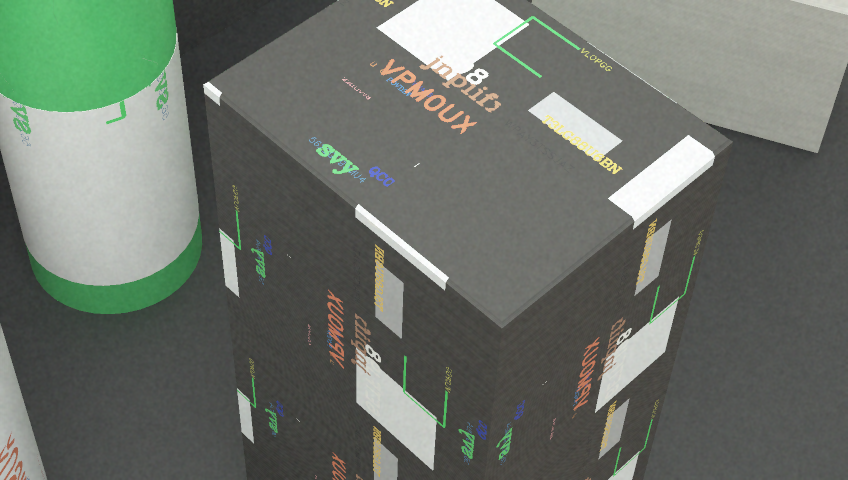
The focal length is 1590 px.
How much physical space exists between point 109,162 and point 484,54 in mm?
153

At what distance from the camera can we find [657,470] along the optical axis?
18.70 inches

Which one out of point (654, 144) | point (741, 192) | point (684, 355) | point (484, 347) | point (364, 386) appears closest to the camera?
point (484, 347)

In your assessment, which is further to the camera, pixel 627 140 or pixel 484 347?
pixel 627 140

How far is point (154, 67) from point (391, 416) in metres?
0.14

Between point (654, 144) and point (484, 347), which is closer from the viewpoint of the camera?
point (484, 347)

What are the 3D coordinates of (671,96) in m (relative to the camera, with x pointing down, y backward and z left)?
(-0.051, -0.560, -0.087)

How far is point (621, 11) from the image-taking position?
0.54 metres

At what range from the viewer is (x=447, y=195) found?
1.029ft

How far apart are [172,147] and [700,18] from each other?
0.18m

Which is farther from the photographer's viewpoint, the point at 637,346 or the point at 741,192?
the point at 741,192

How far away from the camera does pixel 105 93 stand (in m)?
0.43

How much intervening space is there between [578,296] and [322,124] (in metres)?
0.06

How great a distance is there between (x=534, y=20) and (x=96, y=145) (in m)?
0.15

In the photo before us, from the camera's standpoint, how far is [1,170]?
0.54 m

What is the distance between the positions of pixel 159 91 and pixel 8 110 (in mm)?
42

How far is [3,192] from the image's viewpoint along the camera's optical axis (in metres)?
0.54

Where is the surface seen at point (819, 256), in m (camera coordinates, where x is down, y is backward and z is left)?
(0.005, -0.529, -0.132)

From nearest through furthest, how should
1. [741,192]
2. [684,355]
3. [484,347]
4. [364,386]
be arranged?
1. [484,347]
2. [364,386]
3. [684,355]
4. [741,192]

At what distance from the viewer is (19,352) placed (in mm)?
495

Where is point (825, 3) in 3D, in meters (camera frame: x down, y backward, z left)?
(-0.076, -0.509, -0.129)

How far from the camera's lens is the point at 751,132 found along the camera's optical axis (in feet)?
1.84

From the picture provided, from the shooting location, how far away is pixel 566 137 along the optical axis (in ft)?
1.06
